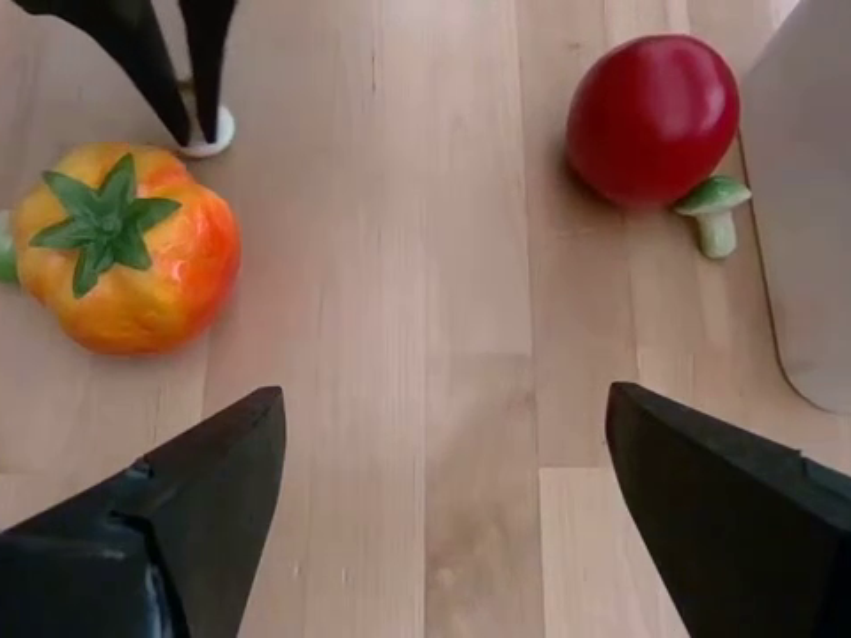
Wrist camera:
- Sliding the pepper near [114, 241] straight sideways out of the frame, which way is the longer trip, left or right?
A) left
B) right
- B)
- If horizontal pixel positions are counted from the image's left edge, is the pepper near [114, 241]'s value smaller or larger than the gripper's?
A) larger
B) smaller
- B)
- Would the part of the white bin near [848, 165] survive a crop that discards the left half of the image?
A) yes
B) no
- A)
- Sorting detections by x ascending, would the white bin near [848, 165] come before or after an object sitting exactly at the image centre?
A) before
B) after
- B)
